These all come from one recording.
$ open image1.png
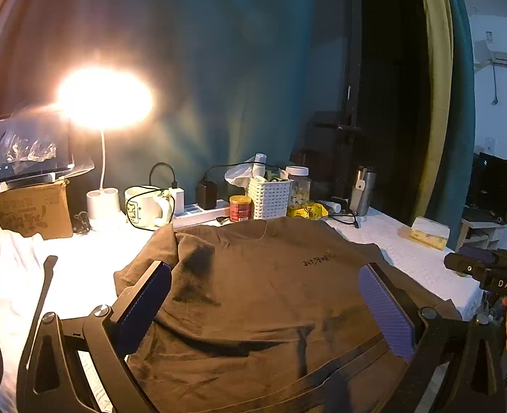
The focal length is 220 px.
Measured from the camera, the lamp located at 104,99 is 0.366 m away.
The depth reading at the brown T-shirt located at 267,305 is 0.302 m.
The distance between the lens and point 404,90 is 0.893 m.
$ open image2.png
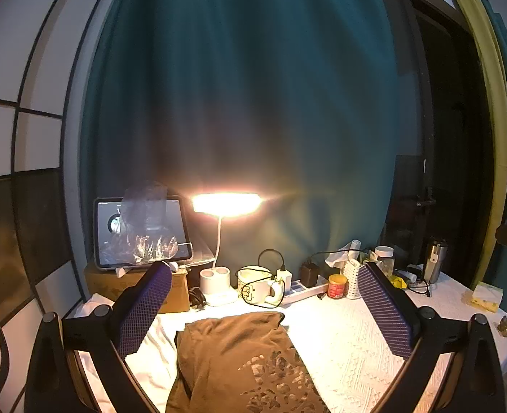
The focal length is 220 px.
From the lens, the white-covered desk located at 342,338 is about 0.431 m away.
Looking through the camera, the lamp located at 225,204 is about 0.482 m away.
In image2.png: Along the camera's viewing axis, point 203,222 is 0.577 m out.
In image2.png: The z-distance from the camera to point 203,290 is 0.600 m.
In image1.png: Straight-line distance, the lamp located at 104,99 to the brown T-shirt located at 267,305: 0.518 m.
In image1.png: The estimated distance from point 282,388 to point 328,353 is 0.076 m.
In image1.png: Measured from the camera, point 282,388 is 0.175 m away.
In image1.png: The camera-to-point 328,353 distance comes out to 0.217 m.
